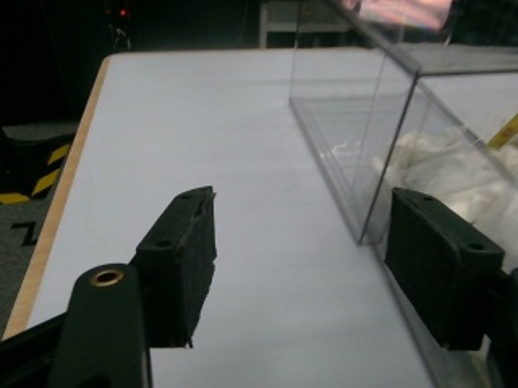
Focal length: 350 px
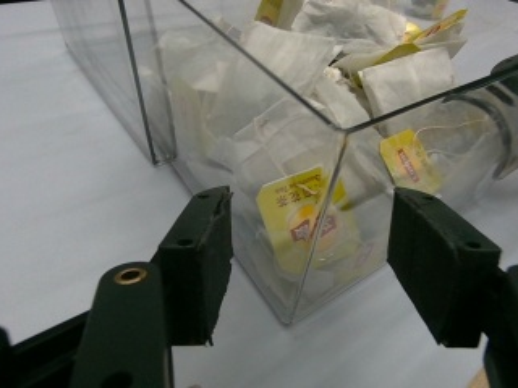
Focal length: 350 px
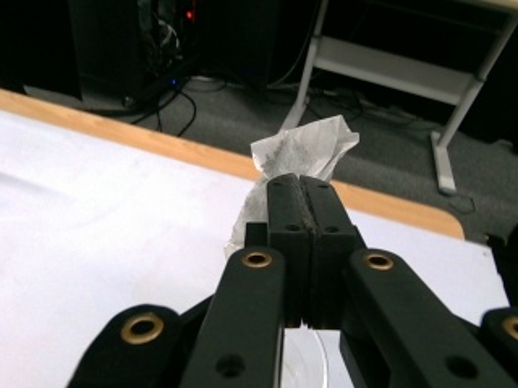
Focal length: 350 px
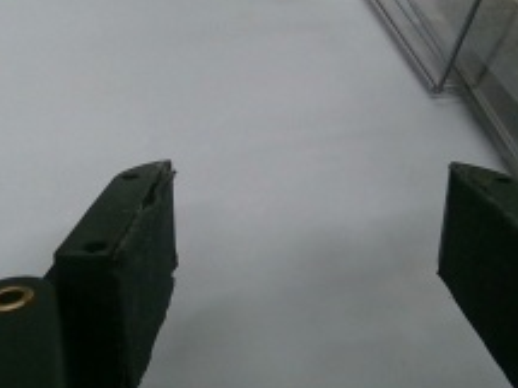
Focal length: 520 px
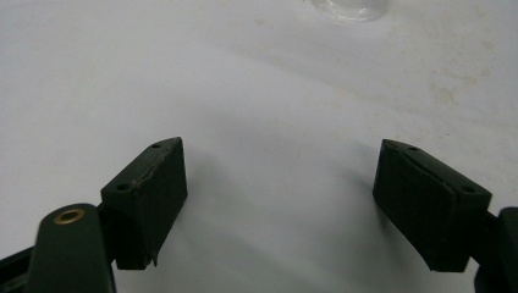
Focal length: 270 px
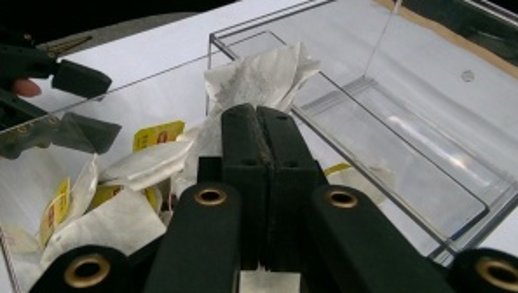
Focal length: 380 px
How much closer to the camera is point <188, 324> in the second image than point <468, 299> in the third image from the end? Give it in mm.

35 millimetres

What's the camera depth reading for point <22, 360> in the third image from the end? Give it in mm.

61 millimetres

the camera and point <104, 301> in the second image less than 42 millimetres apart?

no

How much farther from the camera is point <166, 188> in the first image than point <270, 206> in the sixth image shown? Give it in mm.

251 millimetres

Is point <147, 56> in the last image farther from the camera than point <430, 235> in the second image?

yes

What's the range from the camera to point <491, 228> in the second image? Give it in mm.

259 millimetres

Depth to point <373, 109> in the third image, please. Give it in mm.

2010 millimetres

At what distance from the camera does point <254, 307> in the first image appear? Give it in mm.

247 millimetres

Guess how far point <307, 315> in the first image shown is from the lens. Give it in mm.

247 millimetres

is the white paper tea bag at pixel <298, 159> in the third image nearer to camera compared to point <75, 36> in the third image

yes

